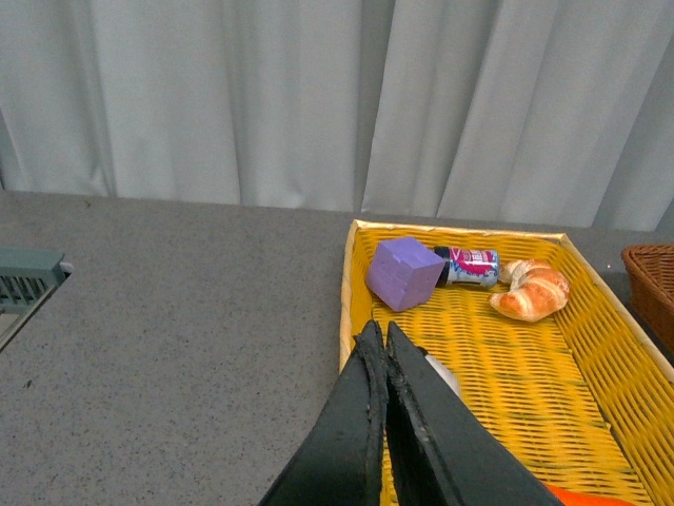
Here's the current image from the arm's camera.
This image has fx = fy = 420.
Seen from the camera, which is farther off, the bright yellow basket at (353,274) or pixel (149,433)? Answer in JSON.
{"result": "bright yellow basket at (353,274)"}
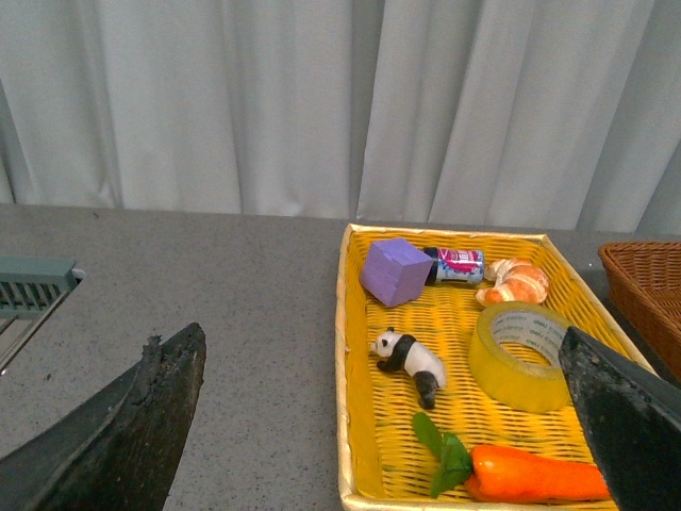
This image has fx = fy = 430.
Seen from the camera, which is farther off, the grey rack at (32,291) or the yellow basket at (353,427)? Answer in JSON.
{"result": "grey rack"}
